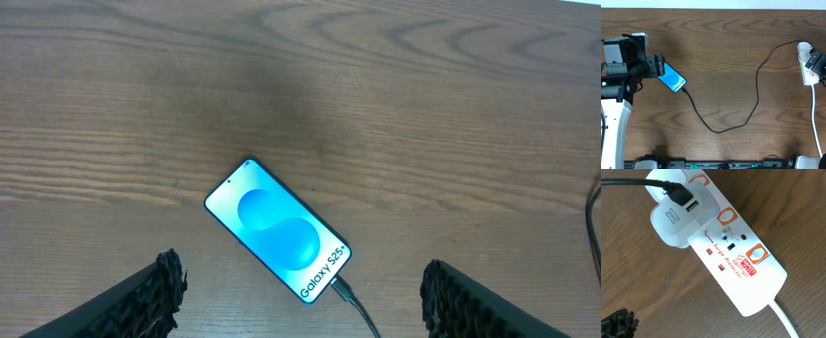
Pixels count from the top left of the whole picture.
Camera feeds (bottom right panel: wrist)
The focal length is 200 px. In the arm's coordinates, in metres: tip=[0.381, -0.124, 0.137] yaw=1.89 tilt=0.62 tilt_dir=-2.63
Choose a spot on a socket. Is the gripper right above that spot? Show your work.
Socket: pixel (728, 253)
Where the gripper would land: (741, 300)
Gap right in the picture ≈ -0.014 m
Gap up in the picture ≈ 0.050 m
Picture right, in the arm's axes = (cos(yaw), sin(yaw)) = (cos(1.89), sin(1.89)) = (-0.314, 0.949)
Picture up, in the arm's axes = (-sin(yaw), cos(yaw)) = (-0.949, -0.314)
Move = gap right × picture right + gap up × picture up = -0.014 × (-0.314, 0.949) + 0.050 × (-0.949, -0.314) = (-0.043, -0.029) m
Goal = tip + move = (0.381, -0.124) + (-0.043, -0.029) = (0.338, -0.153) m
Length of the move = √((-0.043)² + (-0.029)²) = 0.052 m
Lined up (within 0.02 m)? 0.052 ≥ 0.02, so no
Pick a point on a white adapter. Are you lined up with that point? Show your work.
White adapter: pixel (675, 219)
Where the gripper would land: (741, 300)
Gap right in the picture ≈ -0.062 m
Gap up in the picture ≈ 0.080 m
Picture right, in the arm's axes = (cos(yaw), sin(yaw)) = (cos(1.89), sin(1.89)) = (-0.314, 0.949)
Picture up, in the arm's axes = (-sin(yaw), cos(yaw)) = (-0.949, -0.314)
Move = gap right × picture right + gap up × picture up = -0.062 × (-0.314, 0.949) + 0.080 × (-0.949, -0.314) = (-0.056, -0.084) m
Goal = tip + move = (0.381, -0.124) + (-0.056, -0.084) = (0.325, -0.208) m
Length of the move = √((-0.056)² + (-0.084)²) = 0.101 m
Lined up (within 0.02 m)? 0.101 ≥ 0.02, so no
